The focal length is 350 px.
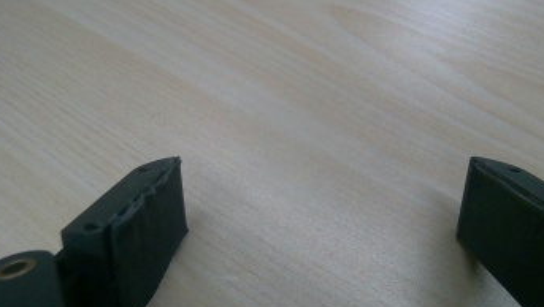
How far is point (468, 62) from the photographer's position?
5.20 inches

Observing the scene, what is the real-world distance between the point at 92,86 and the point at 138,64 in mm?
19

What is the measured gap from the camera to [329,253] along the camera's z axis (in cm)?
10.2

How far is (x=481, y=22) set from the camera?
0.141 metres

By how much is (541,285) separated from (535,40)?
0.118 m

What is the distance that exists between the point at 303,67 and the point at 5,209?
0.112 metres

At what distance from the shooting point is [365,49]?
0.450ft

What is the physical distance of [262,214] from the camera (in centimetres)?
10.8

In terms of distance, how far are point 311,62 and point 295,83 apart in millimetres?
12

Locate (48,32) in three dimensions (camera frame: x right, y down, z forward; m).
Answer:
(-0.094, -0.051, 0.149)

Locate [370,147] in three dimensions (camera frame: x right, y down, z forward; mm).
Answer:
(34, -2, 117)

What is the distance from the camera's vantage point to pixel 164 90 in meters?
0.132

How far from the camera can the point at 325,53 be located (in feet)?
0.450

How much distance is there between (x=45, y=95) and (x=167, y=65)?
4.6 centimetres

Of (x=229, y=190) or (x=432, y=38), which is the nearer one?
(x=229, y=190)

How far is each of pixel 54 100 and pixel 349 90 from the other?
0.362ft

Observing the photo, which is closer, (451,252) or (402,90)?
(451,252)

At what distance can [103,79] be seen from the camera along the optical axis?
136 mm

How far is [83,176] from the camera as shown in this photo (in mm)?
117

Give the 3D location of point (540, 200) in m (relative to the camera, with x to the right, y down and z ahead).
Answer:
(0.051, 0.009, 0.063)
